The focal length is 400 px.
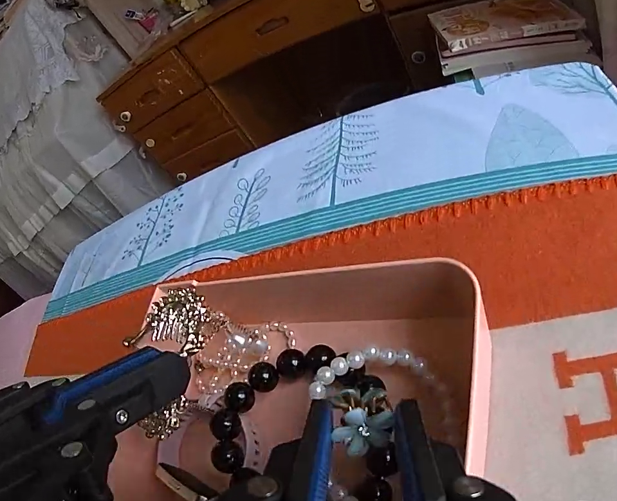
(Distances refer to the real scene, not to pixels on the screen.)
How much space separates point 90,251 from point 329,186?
361 millimetres

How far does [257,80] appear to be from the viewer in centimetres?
114.7

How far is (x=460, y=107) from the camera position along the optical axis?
0.26m

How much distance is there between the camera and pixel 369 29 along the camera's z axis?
92.8 cm

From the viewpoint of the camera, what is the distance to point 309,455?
86 millimetres

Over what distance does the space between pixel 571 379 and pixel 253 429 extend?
5.93 inches

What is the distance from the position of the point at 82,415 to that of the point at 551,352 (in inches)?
7.00

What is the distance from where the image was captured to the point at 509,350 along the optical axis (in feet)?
0.48

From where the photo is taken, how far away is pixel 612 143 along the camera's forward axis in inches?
7.08

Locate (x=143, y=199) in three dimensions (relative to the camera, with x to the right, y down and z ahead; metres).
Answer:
(-0.585, -0.195, 1.306)

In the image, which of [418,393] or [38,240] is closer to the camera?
[418,393]

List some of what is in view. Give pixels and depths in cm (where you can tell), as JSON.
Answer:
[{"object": "black bead bracelet", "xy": [265, 377]}, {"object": "small blue flower ornament", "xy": [358, 424], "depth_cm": 12.8}, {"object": "white pearl bracelet", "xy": [394, 358]}, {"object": "pink box", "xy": [480, 329], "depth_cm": 12.1}]

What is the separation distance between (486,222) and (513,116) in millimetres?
98

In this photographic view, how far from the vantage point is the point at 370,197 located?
24.8 cm

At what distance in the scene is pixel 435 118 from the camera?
0.27 m

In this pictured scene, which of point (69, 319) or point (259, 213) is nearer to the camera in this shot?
point (259, 213)

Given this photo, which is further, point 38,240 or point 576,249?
point 38,240

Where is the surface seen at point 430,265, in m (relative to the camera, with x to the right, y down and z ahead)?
(0.045, 0.005, 0.141)
